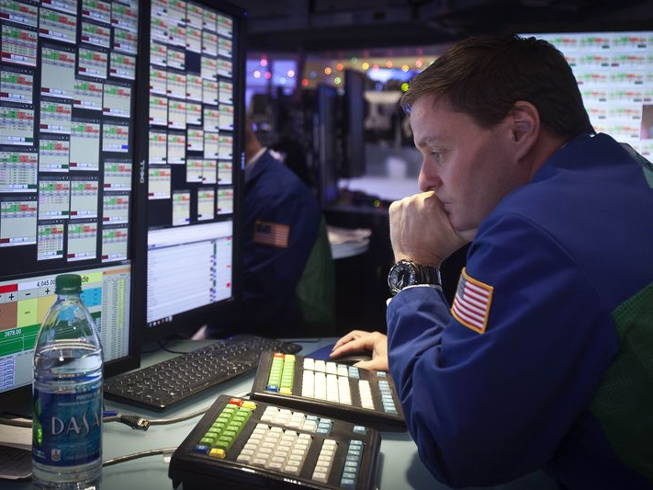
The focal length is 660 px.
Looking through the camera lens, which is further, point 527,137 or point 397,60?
point 397,60

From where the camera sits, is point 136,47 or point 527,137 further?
point 136,47

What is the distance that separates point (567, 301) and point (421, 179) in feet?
1.51

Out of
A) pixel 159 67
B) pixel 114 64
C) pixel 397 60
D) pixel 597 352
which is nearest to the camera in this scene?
pixel 597 352

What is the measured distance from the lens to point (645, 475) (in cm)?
88

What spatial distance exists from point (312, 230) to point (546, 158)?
141 cm

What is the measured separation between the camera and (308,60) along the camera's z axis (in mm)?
8079

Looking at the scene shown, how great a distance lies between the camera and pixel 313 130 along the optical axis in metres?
4.87

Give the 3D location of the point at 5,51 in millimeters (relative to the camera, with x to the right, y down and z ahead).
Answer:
(-533, -323, 1102)

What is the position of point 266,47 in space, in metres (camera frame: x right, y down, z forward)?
(-0.71, -2.34, 7.84)

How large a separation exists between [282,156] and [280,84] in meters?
3.36

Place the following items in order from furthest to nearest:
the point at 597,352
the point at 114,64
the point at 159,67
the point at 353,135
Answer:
the point at 353,135 > the point at 159,67 > the point at 114,64 > the point at 597,352

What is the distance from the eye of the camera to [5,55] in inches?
43.3

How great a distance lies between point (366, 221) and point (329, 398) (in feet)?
11.0

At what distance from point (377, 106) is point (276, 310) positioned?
4.89 m

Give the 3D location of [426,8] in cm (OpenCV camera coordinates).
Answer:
(93, -220, 616)

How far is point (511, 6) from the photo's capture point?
554cm

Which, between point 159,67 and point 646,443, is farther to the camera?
point 159,67

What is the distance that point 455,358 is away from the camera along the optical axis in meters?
0.90

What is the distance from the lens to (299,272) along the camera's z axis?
2408 mm

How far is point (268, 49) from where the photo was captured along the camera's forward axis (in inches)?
310

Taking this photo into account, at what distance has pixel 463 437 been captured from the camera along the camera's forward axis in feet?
2.84

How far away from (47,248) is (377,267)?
310cm
